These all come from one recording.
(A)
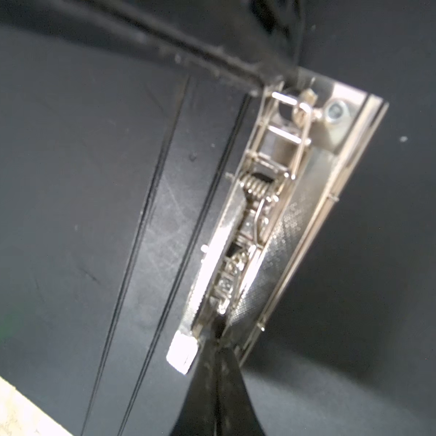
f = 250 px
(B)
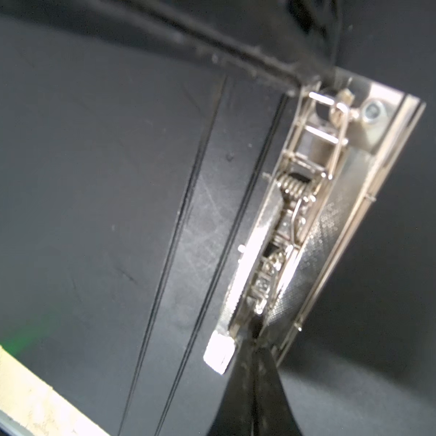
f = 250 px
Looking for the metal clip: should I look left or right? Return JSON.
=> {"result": "right"}
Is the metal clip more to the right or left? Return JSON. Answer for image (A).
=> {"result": "right"}
